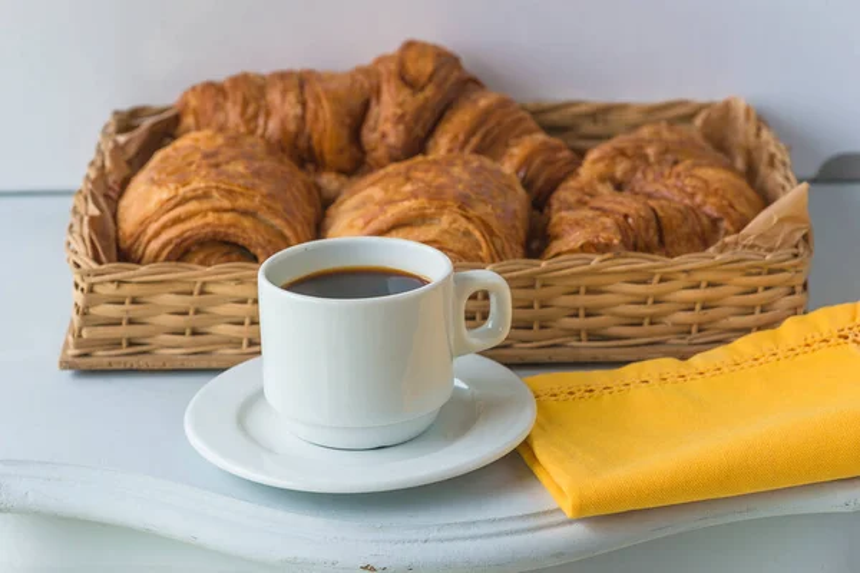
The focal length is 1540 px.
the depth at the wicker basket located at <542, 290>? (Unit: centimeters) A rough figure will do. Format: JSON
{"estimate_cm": 65}
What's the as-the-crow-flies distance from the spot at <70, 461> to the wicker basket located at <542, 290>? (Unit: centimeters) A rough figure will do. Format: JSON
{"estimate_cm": 21}
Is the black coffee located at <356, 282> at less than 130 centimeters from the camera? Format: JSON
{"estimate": true}
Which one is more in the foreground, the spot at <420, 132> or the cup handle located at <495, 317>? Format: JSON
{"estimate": "cup handle located at <495, 317>"}
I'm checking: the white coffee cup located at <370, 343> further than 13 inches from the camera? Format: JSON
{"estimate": true}
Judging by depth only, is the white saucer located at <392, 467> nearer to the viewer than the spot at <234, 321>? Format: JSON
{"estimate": true}
